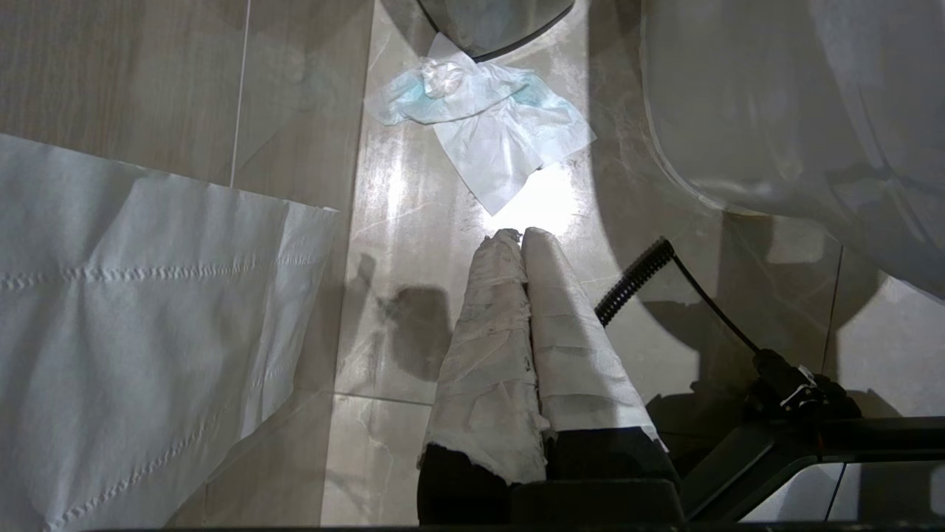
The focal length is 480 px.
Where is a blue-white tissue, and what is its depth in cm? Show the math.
Location: (510, 128)
Endpoints: (448, 157), (521, 69)
Apparent size = √((521 - 448)² + (157 - 69)²) = 114 px
Actual size ≈ 13.8 cm
Depth = focal length × actual size / apparent size = 480 × 13.8 / 114 = 58.1 cm
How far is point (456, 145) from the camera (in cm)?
58.6
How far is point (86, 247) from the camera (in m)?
0.09
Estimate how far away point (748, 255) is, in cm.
59.5
